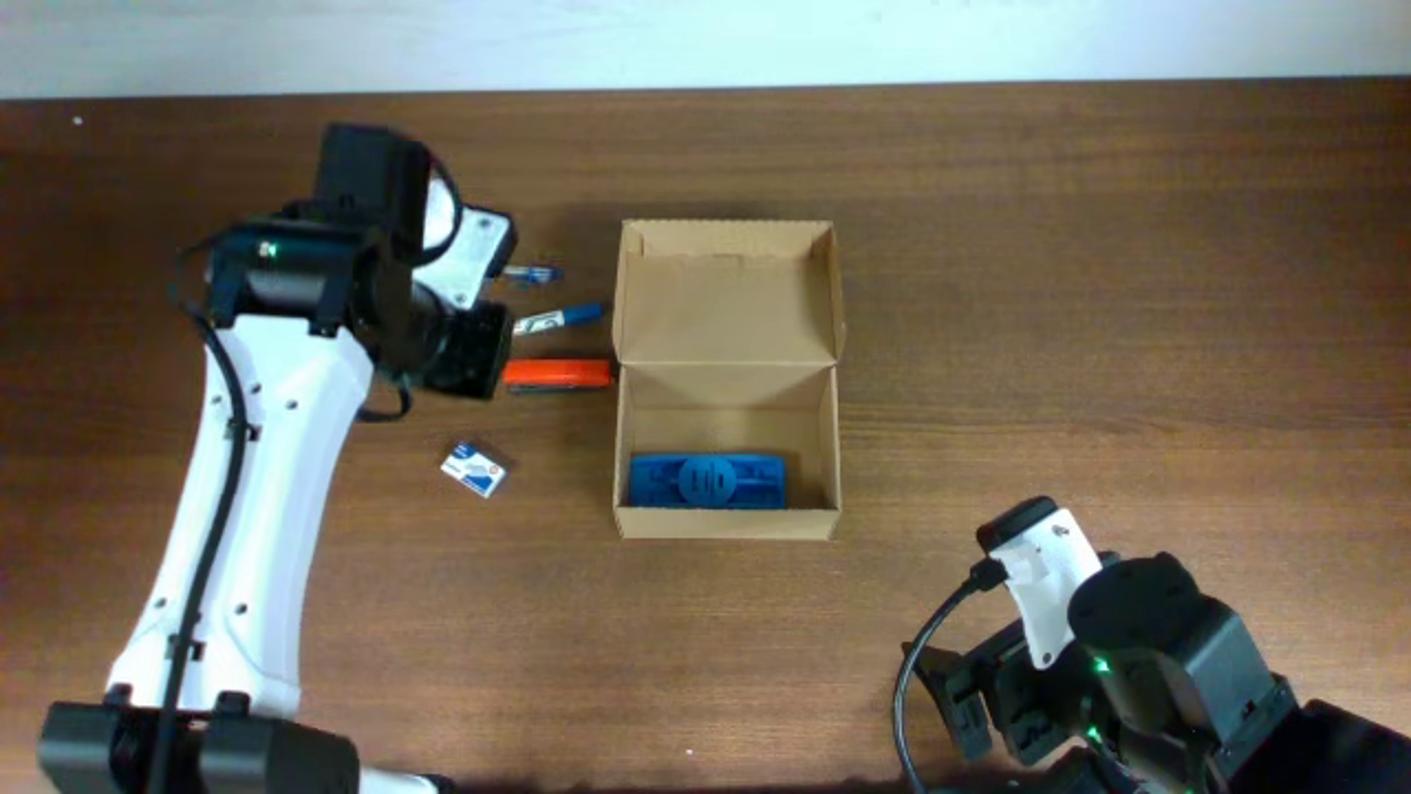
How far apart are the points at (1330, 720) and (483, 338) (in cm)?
50.5
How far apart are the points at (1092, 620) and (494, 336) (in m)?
0.398
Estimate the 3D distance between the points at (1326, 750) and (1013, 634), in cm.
16.5
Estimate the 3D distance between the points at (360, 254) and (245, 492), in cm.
12.6
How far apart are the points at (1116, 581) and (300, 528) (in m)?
0.372
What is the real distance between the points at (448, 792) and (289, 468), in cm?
35.2
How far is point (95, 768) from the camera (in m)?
0.393
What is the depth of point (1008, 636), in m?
0.557
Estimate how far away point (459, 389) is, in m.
0.655
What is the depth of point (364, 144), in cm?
55.6
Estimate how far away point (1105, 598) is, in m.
0.456
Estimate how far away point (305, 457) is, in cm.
45.8
